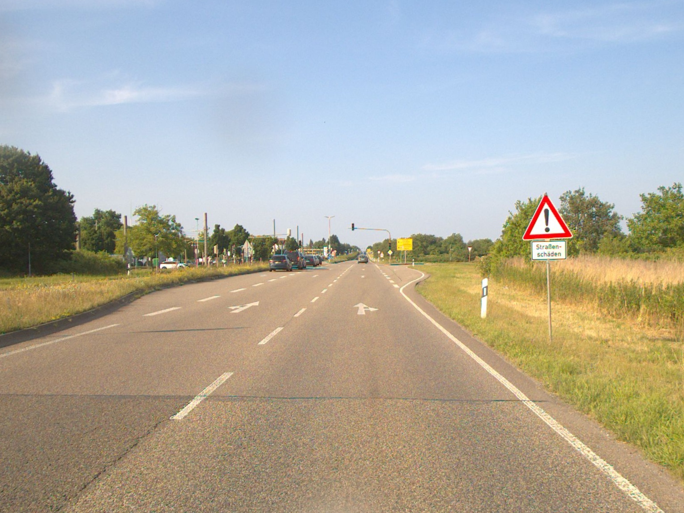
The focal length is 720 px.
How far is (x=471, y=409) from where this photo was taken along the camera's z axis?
7238 millimetres

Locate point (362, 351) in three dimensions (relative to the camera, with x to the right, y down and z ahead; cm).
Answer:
(32, 143, 1144)

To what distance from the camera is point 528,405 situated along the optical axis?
292 inches

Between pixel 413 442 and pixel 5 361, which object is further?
pixel 5 361

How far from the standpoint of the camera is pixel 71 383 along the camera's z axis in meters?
8.41

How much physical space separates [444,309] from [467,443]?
14413mm

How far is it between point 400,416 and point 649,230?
69491 millimetres

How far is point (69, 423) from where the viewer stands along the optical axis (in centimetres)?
644

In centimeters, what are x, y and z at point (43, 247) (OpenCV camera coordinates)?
(-2473, -68, 6078)

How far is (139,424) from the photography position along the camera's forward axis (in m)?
6.47

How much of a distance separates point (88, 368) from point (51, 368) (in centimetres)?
45

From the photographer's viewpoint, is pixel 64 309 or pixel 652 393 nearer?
pixel 652 393

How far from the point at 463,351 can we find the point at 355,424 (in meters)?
5.44

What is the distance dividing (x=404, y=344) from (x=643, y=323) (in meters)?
7.32

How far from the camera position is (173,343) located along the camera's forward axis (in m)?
12.3

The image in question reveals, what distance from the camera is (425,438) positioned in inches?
236

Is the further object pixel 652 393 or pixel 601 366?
pixel 601 366

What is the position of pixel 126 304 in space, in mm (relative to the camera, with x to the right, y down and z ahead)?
(-6415, 1359, 21772)

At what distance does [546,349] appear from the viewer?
11568 mm

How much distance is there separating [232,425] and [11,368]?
463cm

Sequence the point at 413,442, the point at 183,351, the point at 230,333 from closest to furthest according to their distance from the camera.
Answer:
1. the point at 413,442
2. the point at 183,351
3. the point at 230,333

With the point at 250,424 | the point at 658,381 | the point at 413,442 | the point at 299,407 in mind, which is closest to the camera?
the point at 413,442

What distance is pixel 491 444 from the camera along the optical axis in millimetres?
5865
